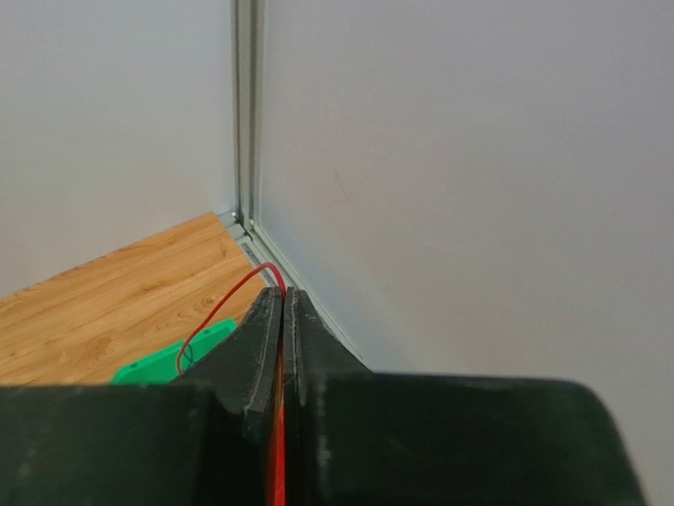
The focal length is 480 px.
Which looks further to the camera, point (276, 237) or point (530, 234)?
point (276, 237)

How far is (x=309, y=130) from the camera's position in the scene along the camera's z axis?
564mm

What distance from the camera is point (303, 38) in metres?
0.499

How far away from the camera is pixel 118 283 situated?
0.658 meters

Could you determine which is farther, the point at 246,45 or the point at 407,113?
the point at 246,45

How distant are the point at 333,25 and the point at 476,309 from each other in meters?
0.300

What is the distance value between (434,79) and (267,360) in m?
0.350

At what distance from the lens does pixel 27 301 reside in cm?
61.6

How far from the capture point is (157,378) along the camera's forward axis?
0.538m

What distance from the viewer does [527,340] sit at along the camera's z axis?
1.397 feet

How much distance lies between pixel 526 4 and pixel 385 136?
0.175 meters

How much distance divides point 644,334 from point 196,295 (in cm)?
51.9

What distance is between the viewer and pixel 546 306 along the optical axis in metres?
0.395

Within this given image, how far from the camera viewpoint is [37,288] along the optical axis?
2.070 ft

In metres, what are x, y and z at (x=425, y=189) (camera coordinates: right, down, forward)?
(0.080, -0.058, 0.448)

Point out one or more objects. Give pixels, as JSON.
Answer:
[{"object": "thin red cable", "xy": [216, 308]}]

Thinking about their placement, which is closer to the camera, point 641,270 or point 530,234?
point 641,270

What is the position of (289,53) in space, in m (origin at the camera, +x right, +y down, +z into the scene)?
(-0.054, -0.223, 0.530)
